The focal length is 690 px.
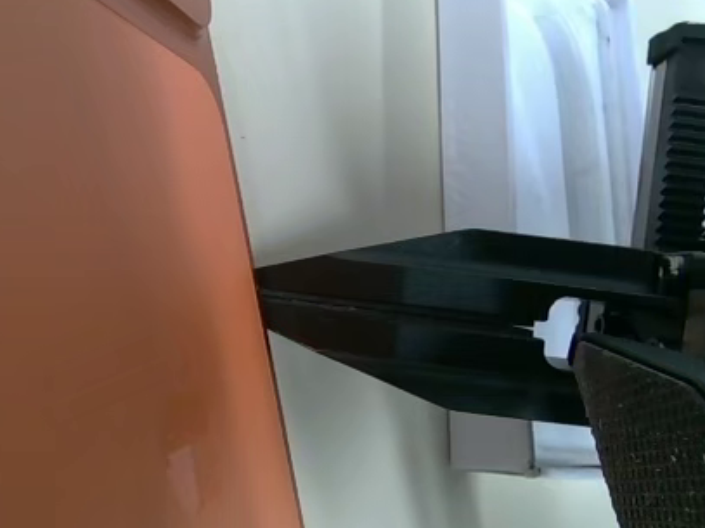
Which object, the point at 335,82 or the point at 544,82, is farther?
the point at 544,82

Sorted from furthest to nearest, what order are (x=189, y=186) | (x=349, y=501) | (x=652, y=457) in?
(x=349, y=501)
(x=189, y=186)
(x=652, y=457)

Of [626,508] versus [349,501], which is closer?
[626,508]

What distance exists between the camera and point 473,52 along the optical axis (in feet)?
0.679

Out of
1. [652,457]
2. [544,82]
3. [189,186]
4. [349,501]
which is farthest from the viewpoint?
[544,82]

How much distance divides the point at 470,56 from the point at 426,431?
0.110 m

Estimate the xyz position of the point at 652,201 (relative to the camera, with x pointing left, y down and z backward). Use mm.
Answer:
(-74, -15, -179)

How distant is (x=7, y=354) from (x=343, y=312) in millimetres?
68

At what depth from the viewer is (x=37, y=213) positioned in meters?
0.069

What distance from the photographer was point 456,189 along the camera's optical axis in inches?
7.84

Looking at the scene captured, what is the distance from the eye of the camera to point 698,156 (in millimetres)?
175

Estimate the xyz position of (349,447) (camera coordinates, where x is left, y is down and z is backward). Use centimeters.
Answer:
(0.1, 4.2, -15.5)

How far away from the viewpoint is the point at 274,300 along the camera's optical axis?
4.88 inches

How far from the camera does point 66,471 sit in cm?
6.7

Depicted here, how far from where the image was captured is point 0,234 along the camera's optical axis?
63 mm

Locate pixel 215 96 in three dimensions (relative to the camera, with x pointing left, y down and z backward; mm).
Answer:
(25, -31, -126)

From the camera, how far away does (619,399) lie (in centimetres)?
9.0

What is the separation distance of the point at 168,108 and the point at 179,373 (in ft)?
0.141

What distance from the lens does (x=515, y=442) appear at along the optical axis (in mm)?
172

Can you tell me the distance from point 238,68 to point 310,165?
28mm

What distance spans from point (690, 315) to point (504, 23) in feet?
0.365

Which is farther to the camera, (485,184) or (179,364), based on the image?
(485,184)

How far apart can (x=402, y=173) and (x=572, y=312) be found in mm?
78
